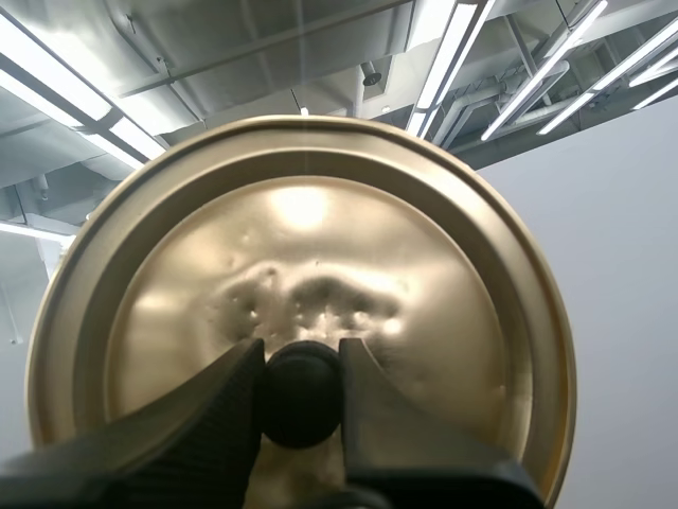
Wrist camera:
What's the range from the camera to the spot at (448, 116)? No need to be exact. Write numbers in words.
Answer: Four hundred twenty-four centimetres
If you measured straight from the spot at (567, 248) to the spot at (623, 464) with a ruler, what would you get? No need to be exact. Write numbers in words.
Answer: Twenty-four centimetres
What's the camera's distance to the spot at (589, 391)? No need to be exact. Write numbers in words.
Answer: Forty-six centimetres
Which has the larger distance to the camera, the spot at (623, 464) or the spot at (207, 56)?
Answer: The spot at (207, 56)
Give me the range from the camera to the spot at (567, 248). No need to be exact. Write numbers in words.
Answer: Fifty-one centimetres
